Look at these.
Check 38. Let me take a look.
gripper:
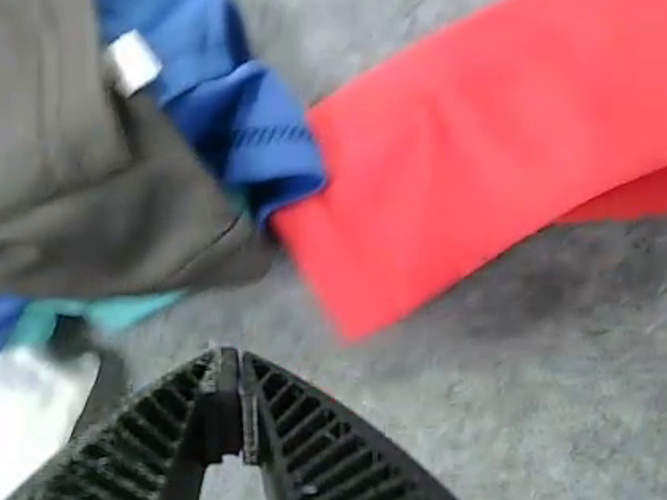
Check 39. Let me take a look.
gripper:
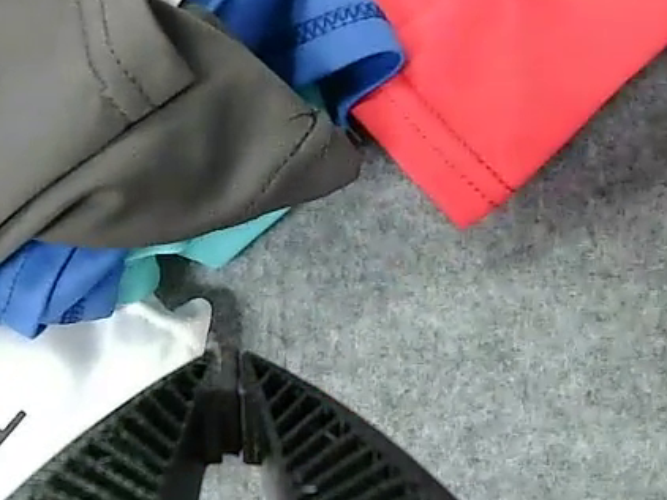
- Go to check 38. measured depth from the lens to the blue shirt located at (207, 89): 19.5 centimetres.
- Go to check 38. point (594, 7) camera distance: 24.2 centimetres.
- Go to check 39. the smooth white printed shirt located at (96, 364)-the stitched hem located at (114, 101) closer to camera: The stitched hem.
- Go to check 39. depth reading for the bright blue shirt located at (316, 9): 19.0 centimetres.
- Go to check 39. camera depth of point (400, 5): 20.7 centimetres.
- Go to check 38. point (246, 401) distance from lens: 12.2 centimetres.
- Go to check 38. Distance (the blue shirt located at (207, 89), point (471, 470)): 15.1 centimetres.
